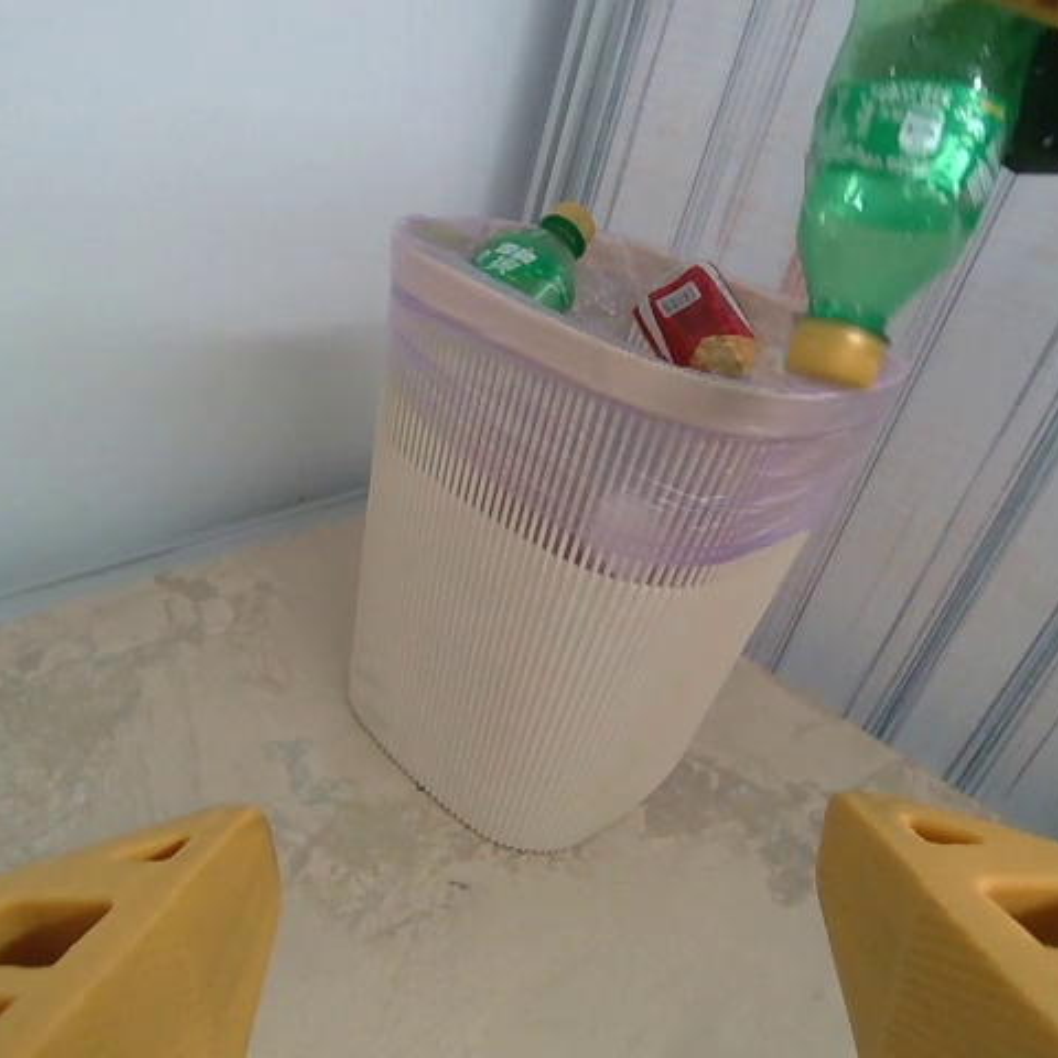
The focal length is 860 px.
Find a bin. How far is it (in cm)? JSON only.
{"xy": [543, 640], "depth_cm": 41.4}
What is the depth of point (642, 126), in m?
0.762
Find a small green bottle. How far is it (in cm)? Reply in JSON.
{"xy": [532, 258], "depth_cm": 47.1}
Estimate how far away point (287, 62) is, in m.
0.620
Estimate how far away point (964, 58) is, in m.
0.257
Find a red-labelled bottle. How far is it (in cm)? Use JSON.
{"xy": [695, 316], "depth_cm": 51.3}
